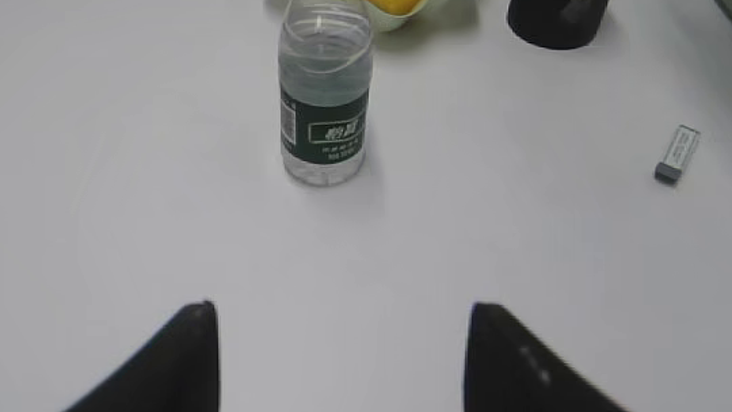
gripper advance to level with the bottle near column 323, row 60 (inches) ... 11
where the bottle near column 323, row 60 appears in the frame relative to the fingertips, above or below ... above
